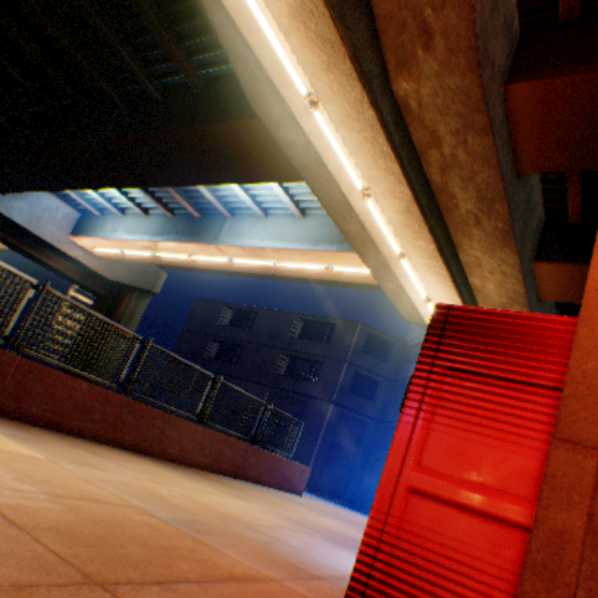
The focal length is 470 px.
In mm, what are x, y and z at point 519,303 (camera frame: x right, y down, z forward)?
(6007, 157, 12430)

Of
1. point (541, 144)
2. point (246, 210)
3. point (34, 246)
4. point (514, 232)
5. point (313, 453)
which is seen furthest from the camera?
point (313, 453)

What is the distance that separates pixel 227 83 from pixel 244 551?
11844 mm

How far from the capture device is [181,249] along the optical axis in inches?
820

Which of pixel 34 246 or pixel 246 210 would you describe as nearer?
pixel 246 210

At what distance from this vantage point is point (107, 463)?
6.17 meters

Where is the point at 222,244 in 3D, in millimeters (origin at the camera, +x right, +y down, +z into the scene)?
(-2869, -1988, 18760)

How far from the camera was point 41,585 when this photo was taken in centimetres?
185

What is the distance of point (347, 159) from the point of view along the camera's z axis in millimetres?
8840

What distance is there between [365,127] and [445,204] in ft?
9.63

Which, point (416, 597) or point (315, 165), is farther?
point (315, 165)

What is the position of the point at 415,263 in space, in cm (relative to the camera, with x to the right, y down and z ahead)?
(284, -80, 1135)

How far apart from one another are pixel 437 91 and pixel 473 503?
22.7ft

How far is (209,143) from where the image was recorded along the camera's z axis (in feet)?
42.2

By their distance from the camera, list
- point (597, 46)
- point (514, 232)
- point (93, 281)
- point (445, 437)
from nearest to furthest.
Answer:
point (445, 437)
point (597, 46)
point (514, 232)
point (93, 281)

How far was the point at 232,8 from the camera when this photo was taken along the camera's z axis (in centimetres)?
698

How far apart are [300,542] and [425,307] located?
940cm

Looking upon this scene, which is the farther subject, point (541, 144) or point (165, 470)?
point (541, 144)

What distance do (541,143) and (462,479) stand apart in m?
8.20

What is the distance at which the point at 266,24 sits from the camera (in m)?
6.87

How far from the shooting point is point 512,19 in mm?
7995

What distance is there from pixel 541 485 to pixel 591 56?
311 inches

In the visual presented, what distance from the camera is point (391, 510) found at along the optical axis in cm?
247
